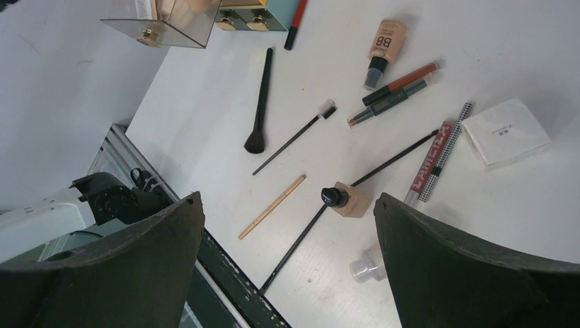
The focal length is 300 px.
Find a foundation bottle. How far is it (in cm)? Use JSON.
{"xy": [345, 199], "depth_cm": 32.3}
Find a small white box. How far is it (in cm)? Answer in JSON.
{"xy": [506, 134], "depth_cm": 28.5}
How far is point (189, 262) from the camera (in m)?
0.127
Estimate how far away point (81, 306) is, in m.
0.062
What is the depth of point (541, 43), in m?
0.323
